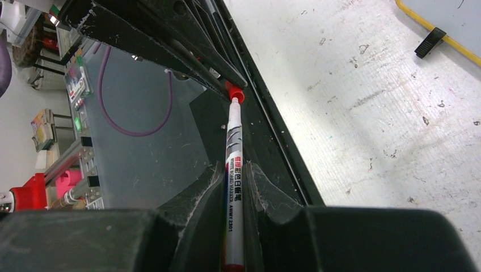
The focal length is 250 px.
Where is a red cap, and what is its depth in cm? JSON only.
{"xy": [234, 90], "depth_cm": 19.8}
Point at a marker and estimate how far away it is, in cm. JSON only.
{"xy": [232, 250], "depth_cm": 9.9}
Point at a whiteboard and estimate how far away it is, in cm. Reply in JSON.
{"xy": [451, 15], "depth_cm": 25.3}
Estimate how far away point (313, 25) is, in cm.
37.5
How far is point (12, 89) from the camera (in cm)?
212.1
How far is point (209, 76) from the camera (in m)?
0.191
